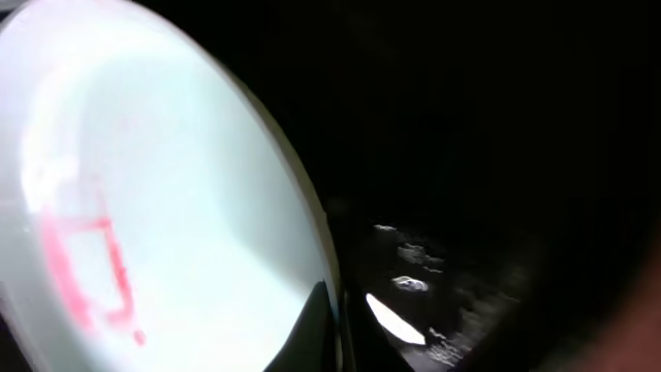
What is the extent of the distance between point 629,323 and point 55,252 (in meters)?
0.241

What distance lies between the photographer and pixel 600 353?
0.111m

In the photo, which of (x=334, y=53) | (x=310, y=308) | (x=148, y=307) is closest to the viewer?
(x=310, y=308)

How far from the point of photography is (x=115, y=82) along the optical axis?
0.445ft

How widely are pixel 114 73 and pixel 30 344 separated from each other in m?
0.144

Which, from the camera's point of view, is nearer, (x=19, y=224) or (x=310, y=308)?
(x=310, y=308)

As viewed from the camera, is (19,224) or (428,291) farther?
(19,224)

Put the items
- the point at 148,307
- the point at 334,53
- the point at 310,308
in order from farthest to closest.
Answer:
the point at 148,307 → the point at 334,53 → the point at 310,308

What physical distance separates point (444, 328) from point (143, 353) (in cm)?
14.1

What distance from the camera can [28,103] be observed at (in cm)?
14.9

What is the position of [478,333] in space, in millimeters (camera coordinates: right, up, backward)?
(55, -54, -121)

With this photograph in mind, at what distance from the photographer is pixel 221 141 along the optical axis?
0.127 metres

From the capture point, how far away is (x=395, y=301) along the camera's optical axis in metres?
0.127

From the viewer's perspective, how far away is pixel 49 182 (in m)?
0.159

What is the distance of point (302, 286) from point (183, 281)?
59 millimetres

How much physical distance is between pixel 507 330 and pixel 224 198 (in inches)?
4.54

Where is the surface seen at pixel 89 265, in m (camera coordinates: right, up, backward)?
(-0.117, -0.039, -0.162)

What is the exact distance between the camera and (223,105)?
0.124 m

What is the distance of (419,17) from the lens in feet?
0.358

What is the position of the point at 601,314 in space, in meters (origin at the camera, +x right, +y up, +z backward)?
(0.090, -0.043, -0.109)

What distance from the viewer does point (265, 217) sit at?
12.8 centimetres

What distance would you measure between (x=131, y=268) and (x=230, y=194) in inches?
2.70
